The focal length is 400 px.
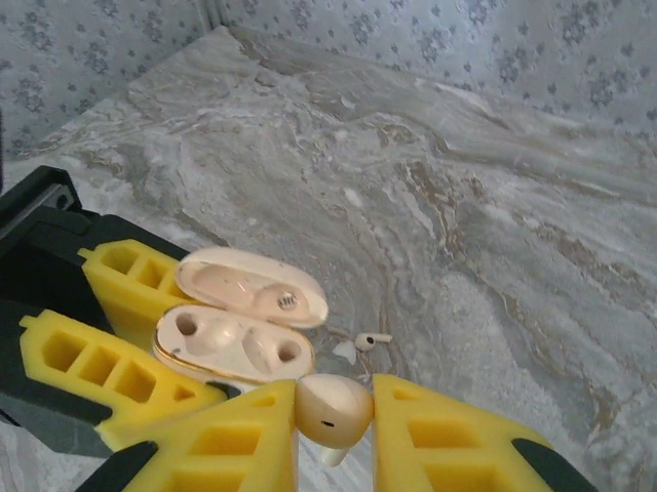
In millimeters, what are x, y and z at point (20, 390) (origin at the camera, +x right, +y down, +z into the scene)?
(-84, 39, 107)

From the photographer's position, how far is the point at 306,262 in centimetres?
39.9

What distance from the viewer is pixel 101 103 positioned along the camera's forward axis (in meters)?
0.601

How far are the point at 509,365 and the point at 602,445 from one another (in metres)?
0.078

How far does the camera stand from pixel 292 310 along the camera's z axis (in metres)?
0.143

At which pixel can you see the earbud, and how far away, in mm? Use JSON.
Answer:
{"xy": [334, 408], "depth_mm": 81}

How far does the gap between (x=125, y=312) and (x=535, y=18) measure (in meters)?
0.552

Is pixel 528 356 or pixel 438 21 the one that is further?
pixel 438 21

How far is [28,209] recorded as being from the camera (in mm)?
149

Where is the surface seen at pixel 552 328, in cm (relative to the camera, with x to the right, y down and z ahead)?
(19.1, 7.0, 34.1)

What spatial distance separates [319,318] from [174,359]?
0.049 m

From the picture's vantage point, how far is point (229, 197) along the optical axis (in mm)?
461

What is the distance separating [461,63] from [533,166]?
8.09 inches

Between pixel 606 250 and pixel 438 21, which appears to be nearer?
pixel 606 250

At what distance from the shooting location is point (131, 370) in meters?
0.124

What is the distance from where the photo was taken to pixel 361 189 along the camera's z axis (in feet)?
1.494

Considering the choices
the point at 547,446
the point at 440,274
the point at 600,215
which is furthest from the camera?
the point at 600,215

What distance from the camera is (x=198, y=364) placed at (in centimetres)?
12.3
